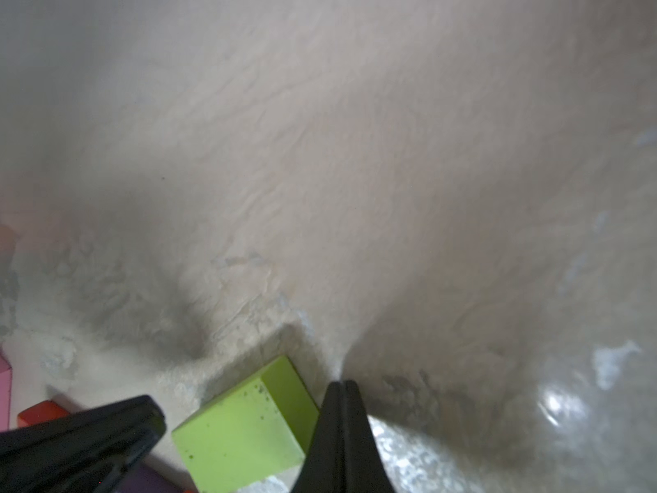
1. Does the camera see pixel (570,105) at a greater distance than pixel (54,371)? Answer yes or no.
No.
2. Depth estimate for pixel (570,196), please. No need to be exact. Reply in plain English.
In camera coordinates, pixel (570,196) has a depth of 67 millimetres.
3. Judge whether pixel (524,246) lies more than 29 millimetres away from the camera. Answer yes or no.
Yes.
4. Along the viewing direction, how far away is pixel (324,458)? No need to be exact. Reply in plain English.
Pixel (324,458) appears at a camera distance of 64 millimetres.
